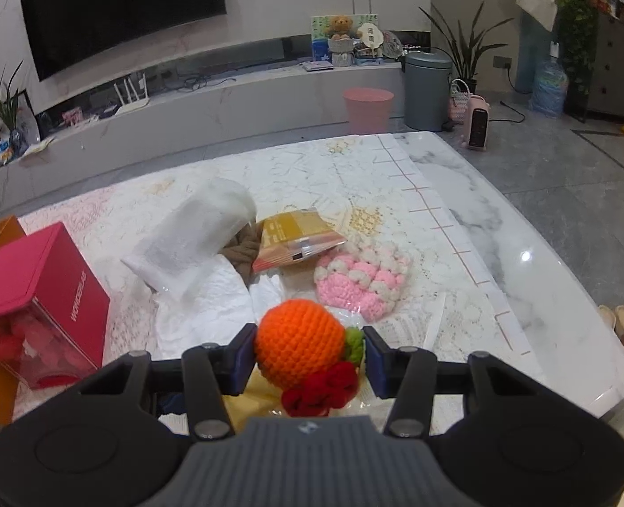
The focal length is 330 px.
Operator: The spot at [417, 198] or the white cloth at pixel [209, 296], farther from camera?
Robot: The spot at [417, 198]
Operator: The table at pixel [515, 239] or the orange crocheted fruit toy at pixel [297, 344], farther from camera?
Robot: The table
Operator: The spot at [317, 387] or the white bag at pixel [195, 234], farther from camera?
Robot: The white bag at pixel [195, 234]
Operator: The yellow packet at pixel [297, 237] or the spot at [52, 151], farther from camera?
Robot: The spot at [52, 151]
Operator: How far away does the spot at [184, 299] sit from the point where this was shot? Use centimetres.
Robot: 27.5 cm
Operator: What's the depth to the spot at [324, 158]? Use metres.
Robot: 0.520 m
